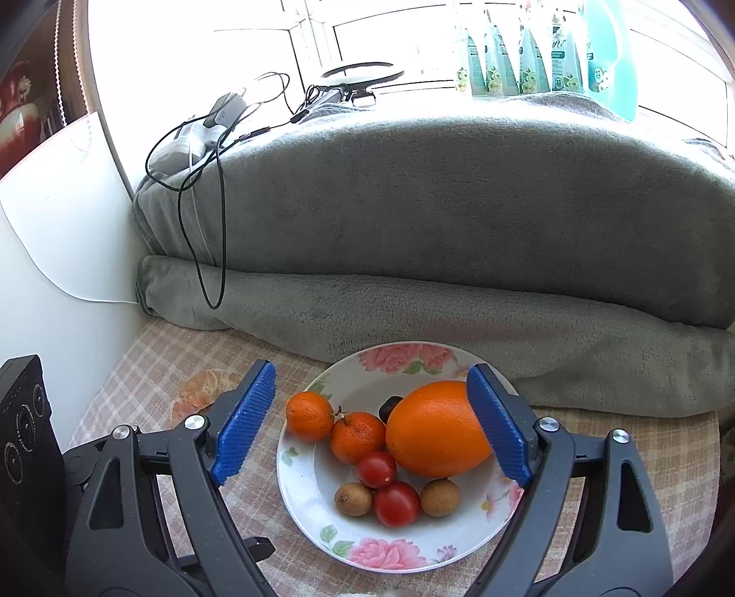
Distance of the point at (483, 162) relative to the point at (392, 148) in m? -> 0.058
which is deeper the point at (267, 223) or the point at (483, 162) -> point at (267, 223)
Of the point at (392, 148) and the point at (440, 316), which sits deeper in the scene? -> point at (440, 316)
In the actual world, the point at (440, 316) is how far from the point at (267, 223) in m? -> 0.178
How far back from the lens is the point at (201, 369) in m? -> 0.292
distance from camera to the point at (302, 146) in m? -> 0.187
